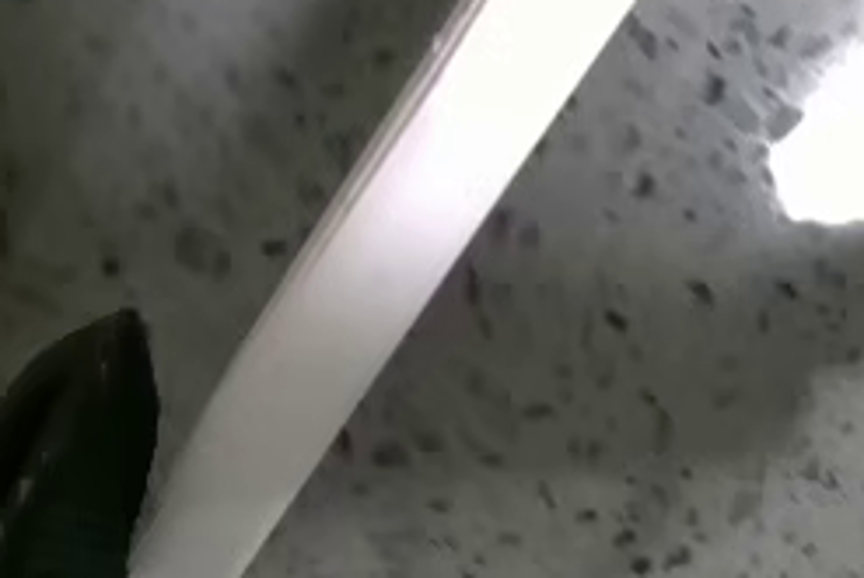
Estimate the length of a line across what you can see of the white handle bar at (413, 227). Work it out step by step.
True size ≈ 1.3 cm
Endpoints: (349, 183), (455, 256)
Size in the image = sqrt((455 - 349)^2 + (256 - 183)^2) = 129 px
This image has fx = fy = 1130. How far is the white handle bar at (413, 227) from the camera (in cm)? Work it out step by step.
Distance from the camera = focal length * true size / size in the image = 1130 * 1.3 / 129 = 11.4 cm
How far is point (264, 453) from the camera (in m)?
0.119
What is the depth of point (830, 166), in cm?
13.7
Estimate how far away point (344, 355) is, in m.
0.116
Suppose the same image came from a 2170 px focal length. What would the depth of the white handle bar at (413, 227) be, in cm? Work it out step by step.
Distance from the camera = focal length * true size / size in the image = 2170 * 1.3 / 129 = 21.9 cm
